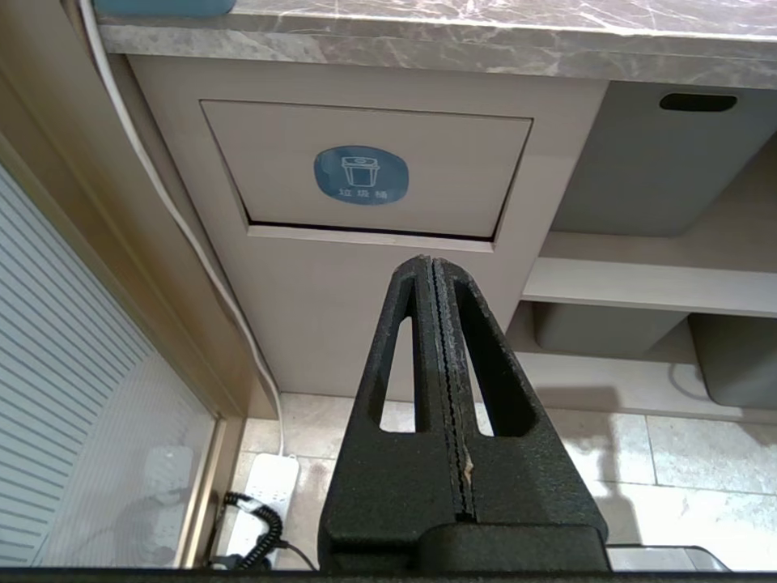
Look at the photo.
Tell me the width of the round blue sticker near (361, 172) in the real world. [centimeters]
9.9 centimeters.
